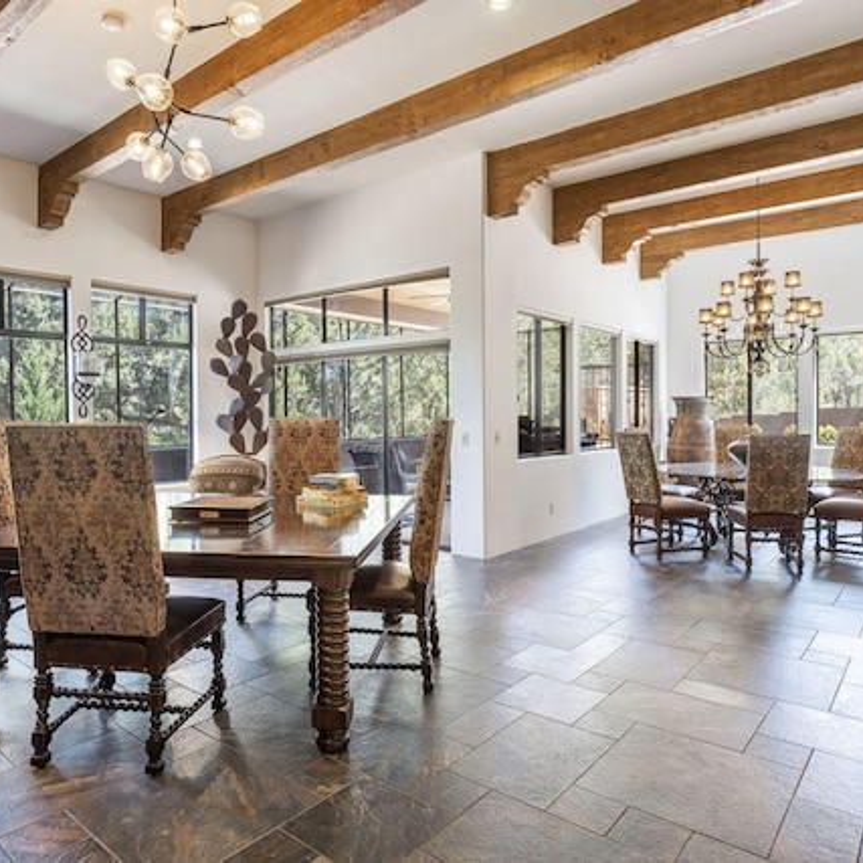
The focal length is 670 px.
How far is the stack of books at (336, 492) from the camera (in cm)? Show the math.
Edges: (296, 499), (367, 493)
True size ≈ 35.6 cm
Apparent size = √((367 − 296)² + (499 − 493)²) = 71 px
Depth = focal length × true size ÷ apparent size = 670 × 35.6 ÷ 71 = 335.9 cm
